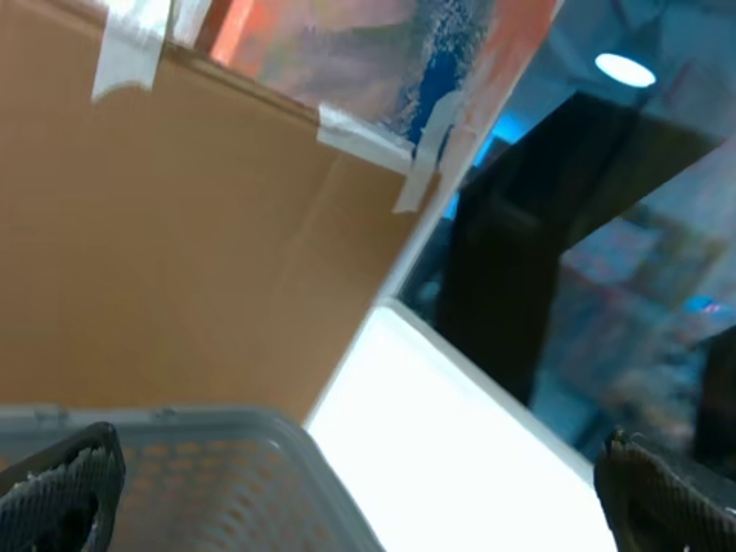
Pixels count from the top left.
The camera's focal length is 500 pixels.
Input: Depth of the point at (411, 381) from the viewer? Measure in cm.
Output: 80.2
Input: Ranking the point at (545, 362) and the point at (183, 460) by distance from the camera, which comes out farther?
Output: point at (545, 362)
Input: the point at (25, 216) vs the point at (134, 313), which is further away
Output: point at (134, 313)
